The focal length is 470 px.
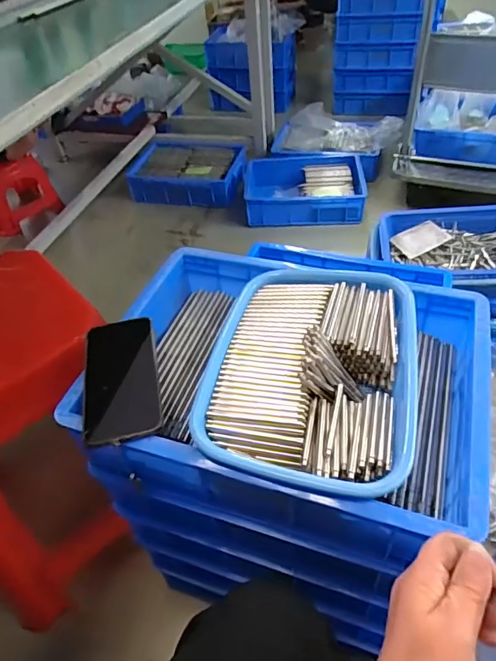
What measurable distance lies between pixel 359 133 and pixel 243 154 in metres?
0.44

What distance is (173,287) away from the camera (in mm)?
632

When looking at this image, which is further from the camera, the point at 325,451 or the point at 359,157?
the point at 359,157

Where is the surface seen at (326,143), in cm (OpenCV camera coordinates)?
(30.2, -71.9, 179.5)

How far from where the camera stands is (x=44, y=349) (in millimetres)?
680

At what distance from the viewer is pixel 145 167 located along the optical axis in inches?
70.32

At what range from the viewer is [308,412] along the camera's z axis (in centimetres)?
46.8

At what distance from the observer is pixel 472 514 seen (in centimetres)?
37.2

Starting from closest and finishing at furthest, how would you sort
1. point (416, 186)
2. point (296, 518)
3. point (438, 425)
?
point (296, 518)
point (438, 425)
point (416, 186)

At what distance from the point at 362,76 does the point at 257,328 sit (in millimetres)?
1911

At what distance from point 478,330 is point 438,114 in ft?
3.97

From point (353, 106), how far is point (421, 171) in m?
0.82

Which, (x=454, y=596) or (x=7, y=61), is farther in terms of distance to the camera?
(x=7, y=61)

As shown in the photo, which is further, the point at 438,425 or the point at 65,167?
the point at 65,167

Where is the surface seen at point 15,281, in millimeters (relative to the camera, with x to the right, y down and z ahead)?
(-350, -73, 703)

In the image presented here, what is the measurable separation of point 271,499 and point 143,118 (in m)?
1.96

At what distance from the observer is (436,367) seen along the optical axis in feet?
1.83

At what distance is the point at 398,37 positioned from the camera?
1.90 meters

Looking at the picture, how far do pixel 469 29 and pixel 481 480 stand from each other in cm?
268.8

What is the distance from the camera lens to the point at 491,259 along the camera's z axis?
1009mm

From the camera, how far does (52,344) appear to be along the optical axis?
67.1 cm

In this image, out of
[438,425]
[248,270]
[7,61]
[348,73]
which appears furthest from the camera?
[348,73]

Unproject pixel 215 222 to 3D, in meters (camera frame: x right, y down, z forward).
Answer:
(-0.117, -0.382, 1.651)
